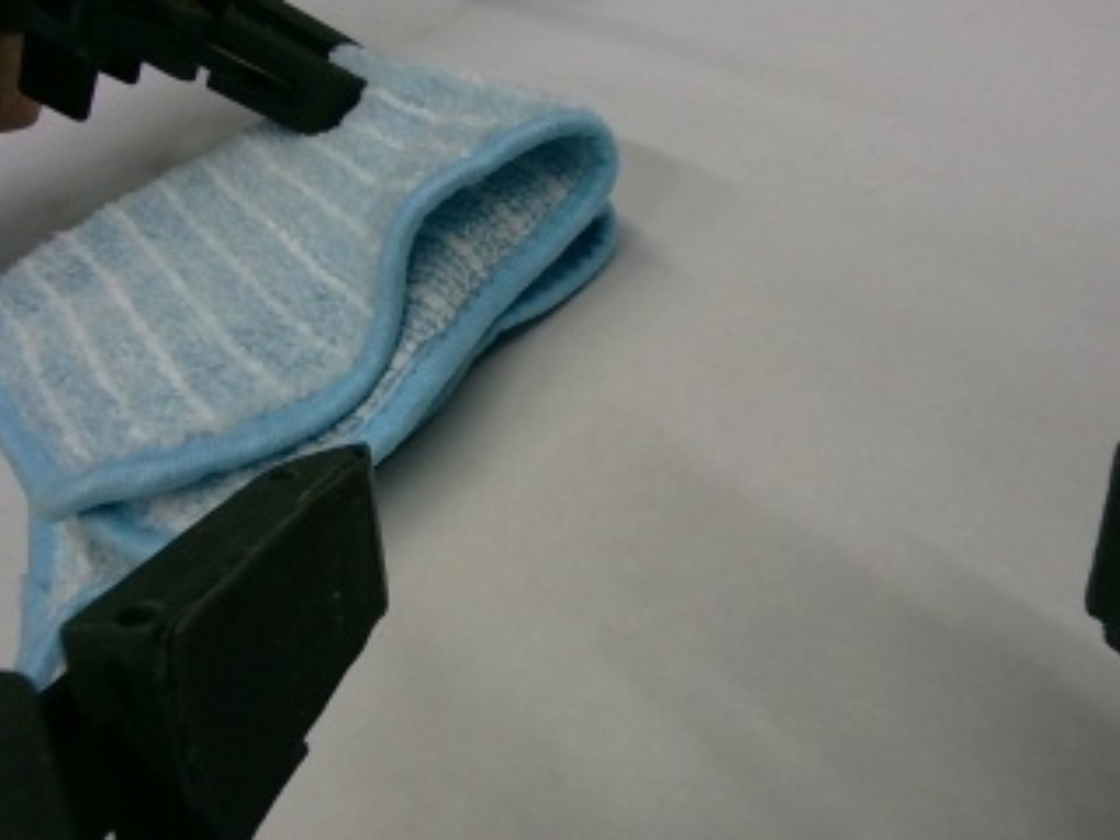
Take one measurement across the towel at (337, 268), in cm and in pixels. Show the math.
True size ≈ 14.8 cm
Opposite edges: (20, 479), (578, 110)
Apparent size = √((578 − 20)² + (479 − 110)²) = 669 px
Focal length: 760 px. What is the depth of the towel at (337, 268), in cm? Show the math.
Depth = focal length × true size ÷ apparent size = 760 × 14.8 ÷ 669 = 16.8 cm
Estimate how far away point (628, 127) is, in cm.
22.2
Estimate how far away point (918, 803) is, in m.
0.112
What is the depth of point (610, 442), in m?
0.162
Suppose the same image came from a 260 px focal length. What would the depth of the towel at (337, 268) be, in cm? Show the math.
Depth = focal length × true size ÷ apparent size = 260 × 14.8 ÷ 669 = 5.8 cm
